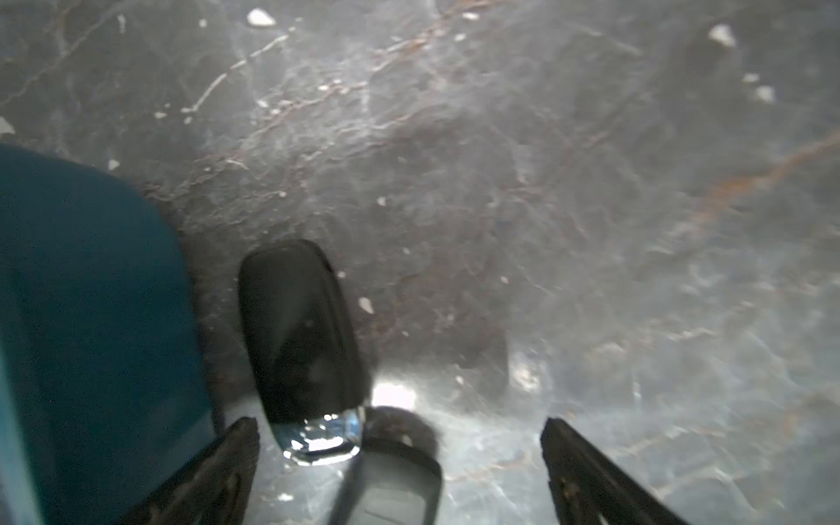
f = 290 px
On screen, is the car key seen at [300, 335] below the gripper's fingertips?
No.

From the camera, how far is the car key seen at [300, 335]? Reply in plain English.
Relative to the camera, the car key seen at [300, 335] sits at a depth of 10.1 cm.

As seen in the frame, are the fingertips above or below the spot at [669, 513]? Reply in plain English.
In the frame, the fingertips are above the spot at [669, 513].

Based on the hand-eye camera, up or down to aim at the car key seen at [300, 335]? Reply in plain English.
To line up on the car key seen at [300, 335], the camera view shows the gripper should go up.

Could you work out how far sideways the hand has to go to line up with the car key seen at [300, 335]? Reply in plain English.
Measured left/right from the fingertips, the car key seen at [300, 335] sits 3.6 cm to the left.

